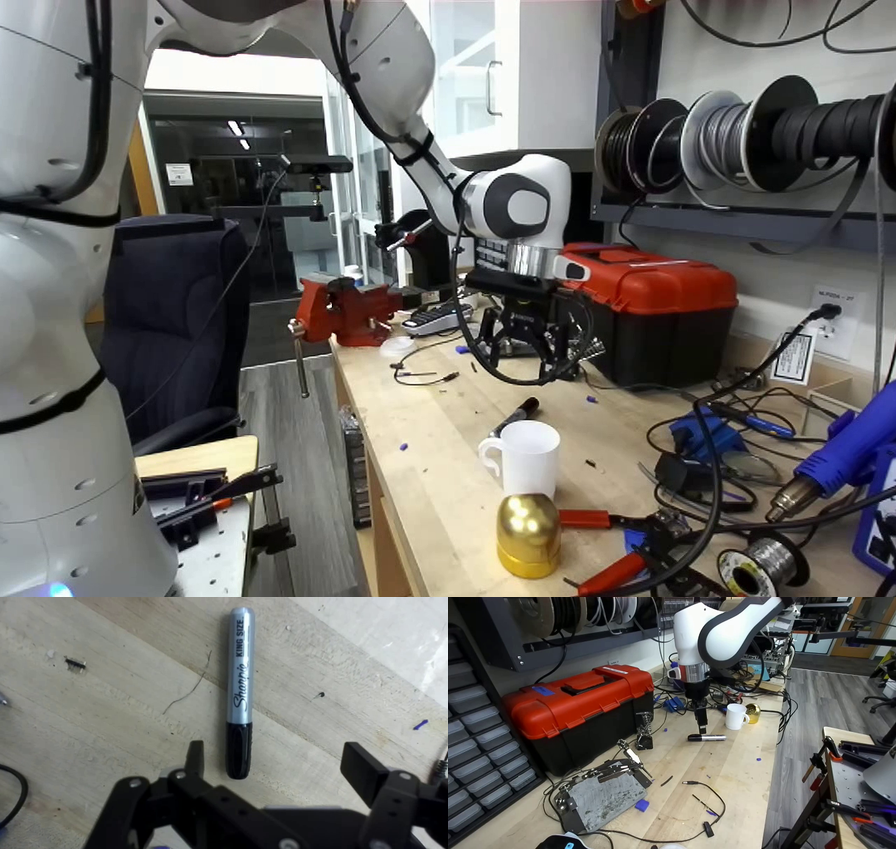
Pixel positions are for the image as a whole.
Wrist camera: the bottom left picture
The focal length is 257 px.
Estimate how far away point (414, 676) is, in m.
0.230
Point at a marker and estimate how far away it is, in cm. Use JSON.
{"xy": [240, 691], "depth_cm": 20.3}
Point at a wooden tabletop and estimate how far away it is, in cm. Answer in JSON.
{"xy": [115, 712], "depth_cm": 22.2}
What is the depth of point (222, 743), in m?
0.232
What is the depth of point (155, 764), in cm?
23.3
